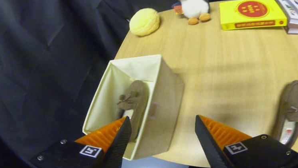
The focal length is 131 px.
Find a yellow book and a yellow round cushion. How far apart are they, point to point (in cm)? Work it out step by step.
Yellow book: pixel (251, 13), depth ~ 36.2 cm
Yellow round cushion: pixel (144, 22), depth ~ 58.4 cm
Gap across the image ~ 41.5 cm
Depth gap = 58.4 - 36.2 = 22.2 cm
Total distance = sqrt(gap across the image**2 + depth gap**2) = sqrt(41.5**2 + 22.2**2) = 47.1 cm
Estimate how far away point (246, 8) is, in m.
0.39
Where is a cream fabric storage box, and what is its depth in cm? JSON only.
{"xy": [164, 96], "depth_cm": 28.2}
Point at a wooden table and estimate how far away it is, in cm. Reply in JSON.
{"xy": [236, 72], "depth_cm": 34.5}
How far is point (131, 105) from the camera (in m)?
0.34
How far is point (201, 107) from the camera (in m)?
0.34
